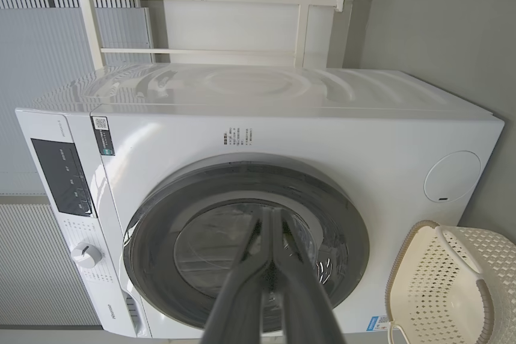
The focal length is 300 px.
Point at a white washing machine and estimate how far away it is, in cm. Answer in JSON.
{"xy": [174, 145], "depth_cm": 45.0}
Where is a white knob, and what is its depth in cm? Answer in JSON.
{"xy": [85, 254], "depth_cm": 53.8}
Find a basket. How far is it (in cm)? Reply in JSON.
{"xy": [500, 317], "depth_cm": 34.0}
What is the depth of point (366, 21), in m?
1.06
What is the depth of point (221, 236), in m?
0.56
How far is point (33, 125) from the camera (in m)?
0.43
